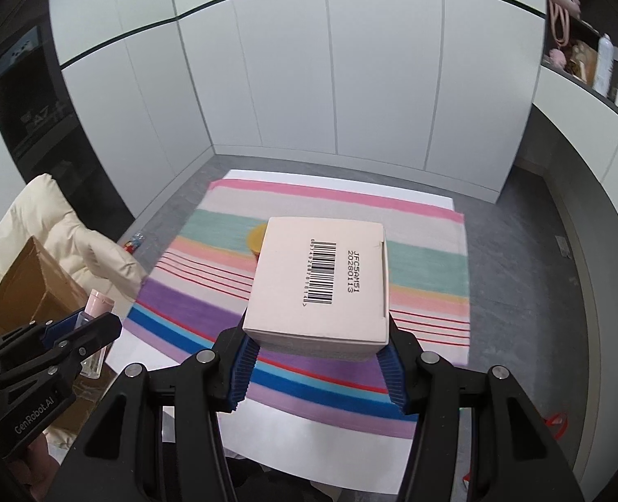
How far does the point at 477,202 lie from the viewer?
42.25 inches

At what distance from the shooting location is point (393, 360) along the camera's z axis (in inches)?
3.20

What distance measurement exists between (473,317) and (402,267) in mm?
596

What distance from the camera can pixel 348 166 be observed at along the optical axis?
4.245ft

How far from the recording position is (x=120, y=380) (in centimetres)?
5.7

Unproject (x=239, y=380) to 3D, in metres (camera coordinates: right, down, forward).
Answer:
(-0.024, 0.045, 0.078)

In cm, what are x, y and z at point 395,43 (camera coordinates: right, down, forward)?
(33.7, -81.8, 70.3)

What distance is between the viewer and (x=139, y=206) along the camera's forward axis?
1159 millimetres

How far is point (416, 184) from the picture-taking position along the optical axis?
1.20m

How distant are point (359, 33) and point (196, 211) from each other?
932mm

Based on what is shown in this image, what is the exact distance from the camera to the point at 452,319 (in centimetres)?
31.6

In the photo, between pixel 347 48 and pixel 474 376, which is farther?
pixel 347 48

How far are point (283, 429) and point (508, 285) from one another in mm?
988

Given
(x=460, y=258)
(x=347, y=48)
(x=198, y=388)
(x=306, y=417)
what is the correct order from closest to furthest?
(x=198, y=388) < (x=306, y=417) < (x=460, y=258) < (x=347, y=48)

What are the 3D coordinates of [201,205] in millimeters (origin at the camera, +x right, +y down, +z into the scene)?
(-244, -101, 530)

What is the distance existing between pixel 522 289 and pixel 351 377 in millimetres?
940

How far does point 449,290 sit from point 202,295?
395 mm

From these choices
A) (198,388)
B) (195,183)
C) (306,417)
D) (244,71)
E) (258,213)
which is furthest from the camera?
(195,183)

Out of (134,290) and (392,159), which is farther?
(392,159)

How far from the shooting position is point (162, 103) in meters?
1.05

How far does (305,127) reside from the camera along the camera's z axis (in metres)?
1.21

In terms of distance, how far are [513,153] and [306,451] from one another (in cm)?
129.6

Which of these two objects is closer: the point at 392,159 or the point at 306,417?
the point at 306,417
